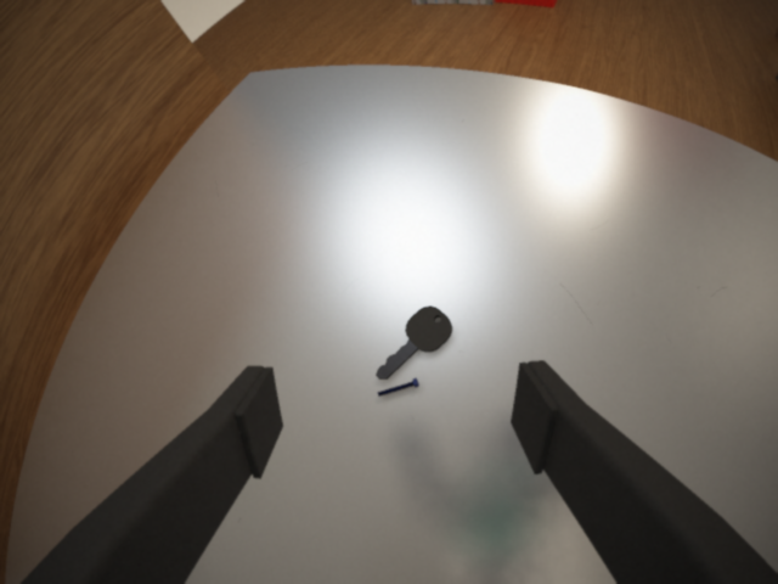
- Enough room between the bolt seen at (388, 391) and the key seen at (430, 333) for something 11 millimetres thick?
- no
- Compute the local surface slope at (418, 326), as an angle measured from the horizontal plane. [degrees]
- 0°
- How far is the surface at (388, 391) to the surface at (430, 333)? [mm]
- 39 millimetres
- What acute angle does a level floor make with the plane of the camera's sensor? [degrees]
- 30°
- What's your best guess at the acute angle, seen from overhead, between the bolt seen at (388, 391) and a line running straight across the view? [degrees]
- 14°
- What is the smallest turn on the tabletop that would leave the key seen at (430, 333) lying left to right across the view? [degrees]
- 41°
